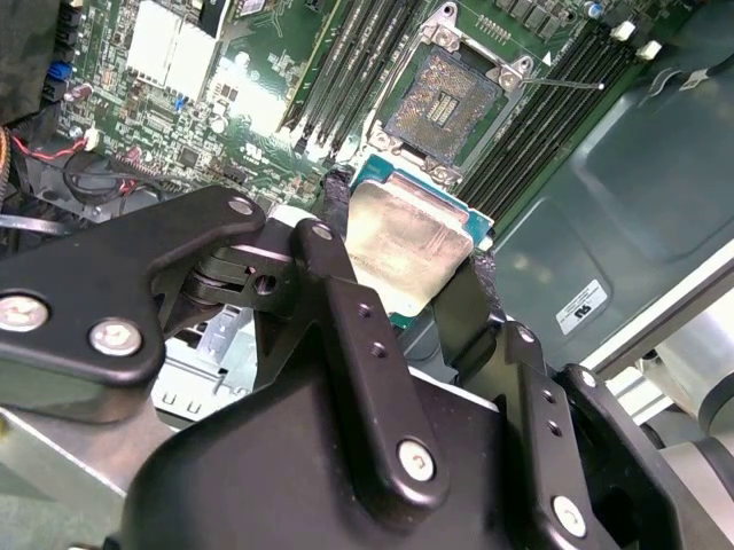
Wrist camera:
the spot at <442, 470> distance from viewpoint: 64 millimeters
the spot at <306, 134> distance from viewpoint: 293 millimeters
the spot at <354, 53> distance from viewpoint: 267 millimeters
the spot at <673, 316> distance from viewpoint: 186 millimeters
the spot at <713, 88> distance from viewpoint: 222 millimeters
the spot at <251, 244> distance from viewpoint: 104 millimeters
